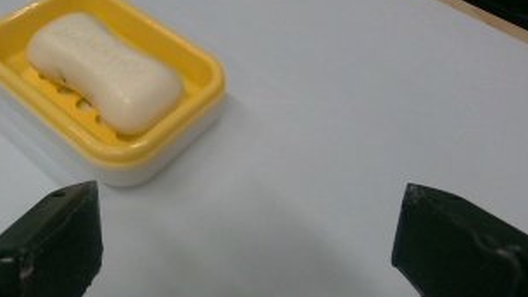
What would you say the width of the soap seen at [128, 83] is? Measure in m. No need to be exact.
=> 0.04 meters.
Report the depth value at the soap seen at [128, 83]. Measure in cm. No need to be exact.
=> 20 centimeters.
